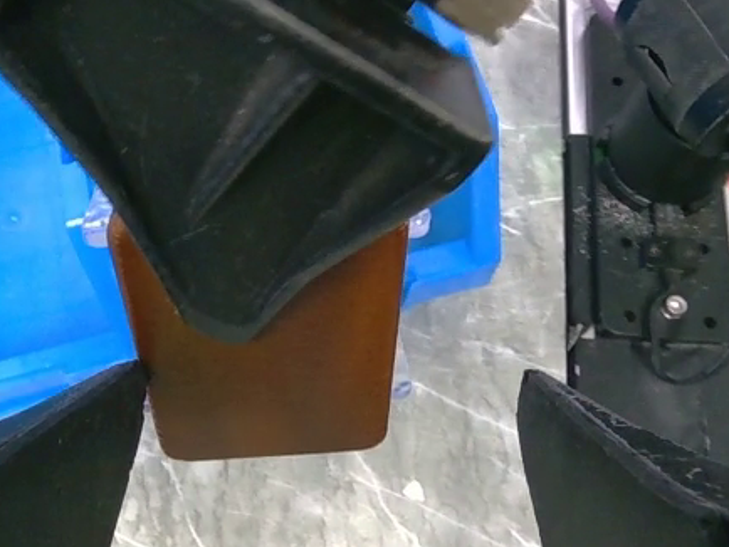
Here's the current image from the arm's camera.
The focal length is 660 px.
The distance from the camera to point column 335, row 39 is 76 mm.
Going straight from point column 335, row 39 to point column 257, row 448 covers 119 mm.
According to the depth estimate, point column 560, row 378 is 328 mm from the camera.
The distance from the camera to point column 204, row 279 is 122 mm.
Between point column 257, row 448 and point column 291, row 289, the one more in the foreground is point column 291, row 289.
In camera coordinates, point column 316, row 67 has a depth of 77 mm.
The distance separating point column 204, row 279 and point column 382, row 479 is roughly 214 mm.
